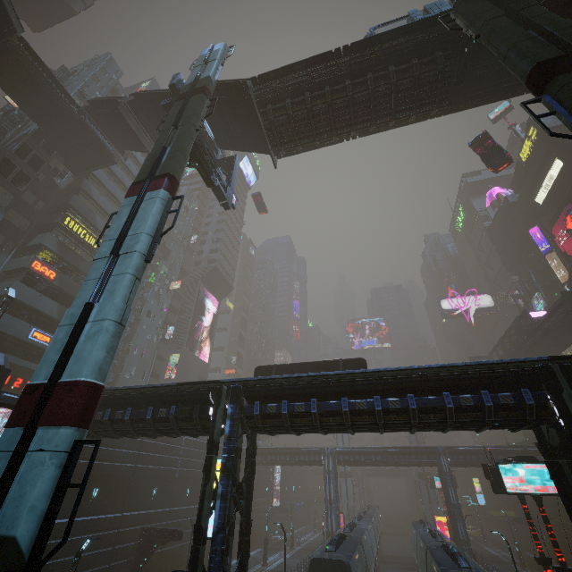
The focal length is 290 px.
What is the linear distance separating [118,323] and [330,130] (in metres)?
18.1

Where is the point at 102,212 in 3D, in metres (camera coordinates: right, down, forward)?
(-23.28, -9.35, 36.25)

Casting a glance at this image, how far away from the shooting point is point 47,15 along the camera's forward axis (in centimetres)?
4434

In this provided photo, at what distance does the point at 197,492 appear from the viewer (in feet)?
102

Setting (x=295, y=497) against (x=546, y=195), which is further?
(x=295, y=497)

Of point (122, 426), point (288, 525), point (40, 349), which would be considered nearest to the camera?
point (122, 426)

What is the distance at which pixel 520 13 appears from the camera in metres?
11.2

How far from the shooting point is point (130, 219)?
11164 millimetres

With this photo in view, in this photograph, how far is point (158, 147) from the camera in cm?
1459

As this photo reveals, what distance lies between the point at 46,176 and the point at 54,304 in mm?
15508

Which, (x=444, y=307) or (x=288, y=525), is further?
(x=444, y=307)

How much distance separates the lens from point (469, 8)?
41.4 ft

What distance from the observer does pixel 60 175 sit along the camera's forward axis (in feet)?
113

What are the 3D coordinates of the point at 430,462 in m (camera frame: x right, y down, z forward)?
(17.24, 21.08, 34.16)

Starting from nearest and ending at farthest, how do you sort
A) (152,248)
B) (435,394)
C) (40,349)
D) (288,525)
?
(152,248)
(435,394)
(40,349)
(288,525)

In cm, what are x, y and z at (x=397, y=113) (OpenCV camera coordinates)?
(722, -1116, 1855)

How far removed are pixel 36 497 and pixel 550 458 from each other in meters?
16.9

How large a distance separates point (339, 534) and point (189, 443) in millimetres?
17896

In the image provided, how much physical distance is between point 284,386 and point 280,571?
108 ft

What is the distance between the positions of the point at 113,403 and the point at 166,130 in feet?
49.2

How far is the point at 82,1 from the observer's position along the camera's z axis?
4572cm

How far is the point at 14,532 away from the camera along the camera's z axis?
5.78 m

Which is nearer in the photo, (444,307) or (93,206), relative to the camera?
(93,206)
